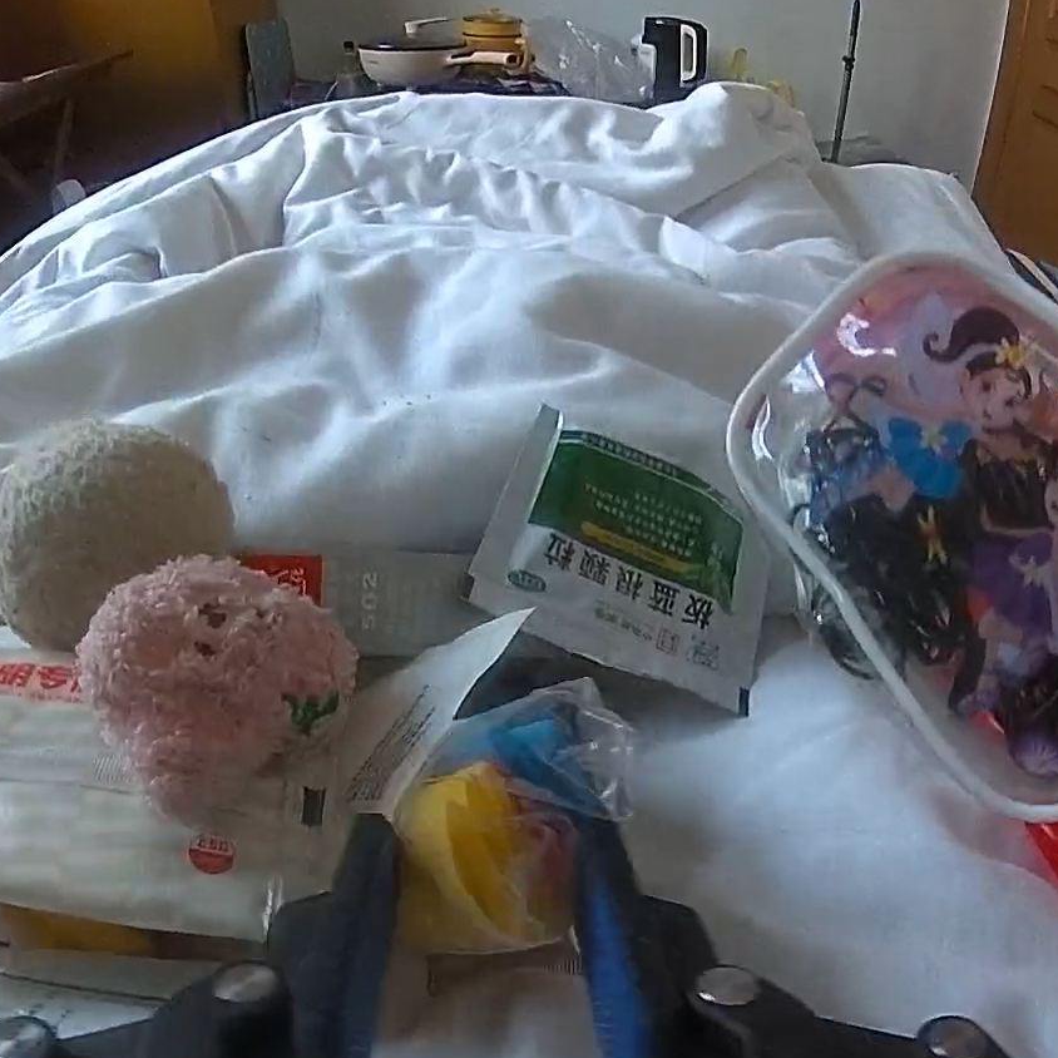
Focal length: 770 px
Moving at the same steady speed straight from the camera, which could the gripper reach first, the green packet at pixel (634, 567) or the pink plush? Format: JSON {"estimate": "the pink plush"}
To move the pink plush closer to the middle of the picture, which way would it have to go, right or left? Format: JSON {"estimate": "right"}
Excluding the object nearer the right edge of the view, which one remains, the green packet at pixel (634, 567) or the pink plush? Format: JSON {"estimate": "the pink plush"}
